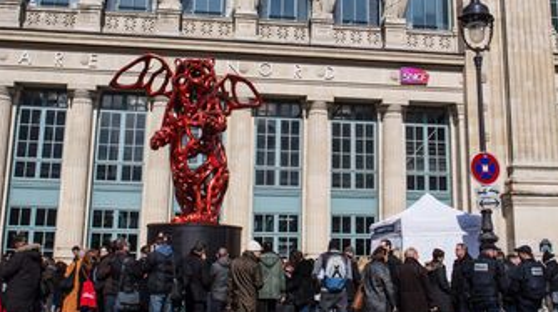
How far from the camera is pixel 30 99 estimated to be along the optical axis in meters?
21.6

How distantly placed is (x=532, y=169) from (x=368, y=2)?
8.47 meters

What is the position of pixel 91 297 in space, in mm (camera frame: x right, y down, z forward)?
(-3620, 2737, 12568)

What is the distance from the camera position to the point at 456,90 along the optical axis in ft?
72.8

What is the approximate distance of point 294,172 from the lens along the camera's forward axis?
21.9 meters

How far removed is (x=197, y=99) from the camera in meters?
14.0

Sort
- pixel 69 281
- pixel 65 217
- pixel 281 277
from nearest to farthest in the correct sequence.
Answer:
pixel 281 277
pixel 69 281
pixel 65 217

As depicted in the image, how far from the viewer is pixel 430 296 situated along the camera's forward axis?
10.1 meters

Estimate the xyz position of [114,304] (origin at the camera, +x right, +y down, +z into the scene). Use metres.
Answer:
(-2.90, 2.62, 11.48)

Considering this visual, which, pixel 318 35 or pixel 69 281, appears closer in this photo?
pixel 69 281

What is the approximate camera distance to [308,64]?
21937 millimetres

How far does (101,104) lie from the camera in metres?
21.8

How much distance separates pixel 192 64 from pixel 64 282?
238 inches

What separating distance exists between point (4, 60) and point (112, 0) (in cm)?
414

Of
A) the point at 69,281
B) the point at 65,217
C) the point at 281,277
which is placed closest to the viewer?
the point at 281,277

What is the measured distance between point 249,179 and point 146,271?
10779 millimetres

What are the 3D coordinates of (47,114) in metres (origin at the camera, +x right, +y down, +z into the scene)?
(-7.71, -1.42, 21.53)

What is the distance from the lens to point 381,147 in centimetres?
2197

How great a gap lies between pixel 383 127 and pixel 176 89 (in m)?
10.0

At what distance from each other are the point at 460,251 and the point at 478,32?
5588 mm

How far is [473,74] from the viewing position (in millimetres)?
21930

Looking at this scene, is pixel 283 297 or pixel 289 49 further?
pixel 289 49

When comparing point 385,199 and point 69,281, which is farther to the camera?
point 385,199
